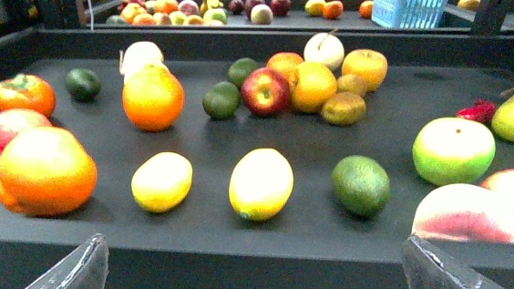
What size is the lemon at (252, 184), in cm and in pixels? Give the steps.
Physical size ≈ 7.0 cm
Edges: (229, 184), (293, 184)
Size in the image = 293 - 229 = 64 px
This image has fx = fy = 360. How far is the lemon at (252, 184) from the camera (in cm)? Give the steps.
Depth = focal length * physical size / size in the image = 360 * 7.0 / 64 = 39.4 cm
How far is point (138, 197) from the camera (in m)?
0.389
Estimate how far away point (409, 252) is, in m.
0.097
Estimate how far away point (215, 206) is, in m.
0.414
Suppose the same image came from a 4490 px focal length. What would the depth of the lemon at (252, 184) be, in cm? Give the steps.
Depth = focal length * physical size / size in the image = 4490 * 7.0 / 64 = 491.1 cm
